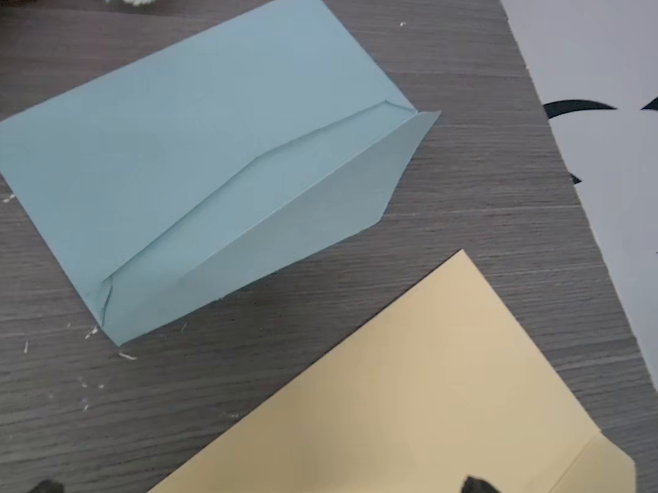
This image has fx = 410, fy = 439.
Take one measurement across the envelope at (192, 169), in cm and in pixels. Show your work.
True span: about 21.8 cm
Edges: (45, 240), (387, 77)
Apparent span = sqrt((387 - 45)^2 + (240 - 77)^2) = 379 px
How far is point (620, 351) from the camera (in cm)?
23.0
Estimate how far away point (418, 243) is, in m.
0.223
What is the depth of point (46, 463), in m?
0.156
